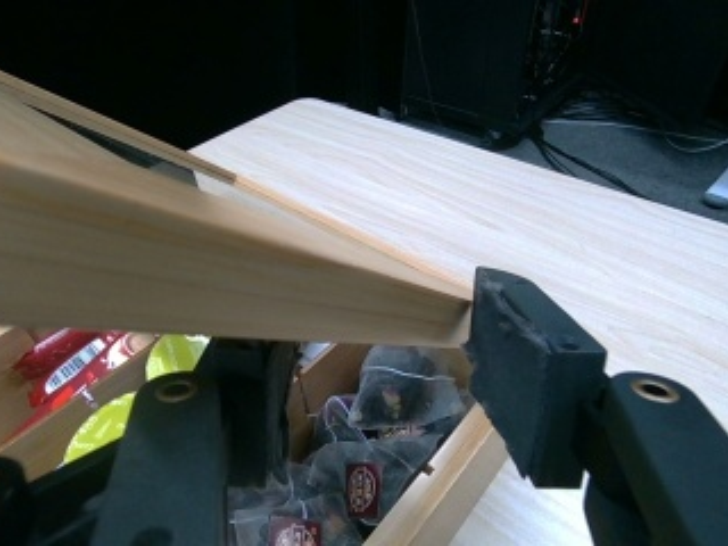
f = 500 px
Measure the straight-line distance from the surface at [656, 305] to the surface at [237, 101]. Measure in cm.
134.9 cm.
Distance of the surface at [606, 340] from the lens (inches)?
13.0 in.
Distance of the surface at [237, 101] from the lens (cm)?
144.8 cm.
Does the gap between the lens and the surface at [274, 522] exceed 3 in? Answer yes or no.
Yes.
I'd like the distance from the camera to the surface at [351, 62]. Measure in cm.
159.3 cm.
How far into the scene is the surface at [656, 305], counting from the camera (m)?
0.352 m.
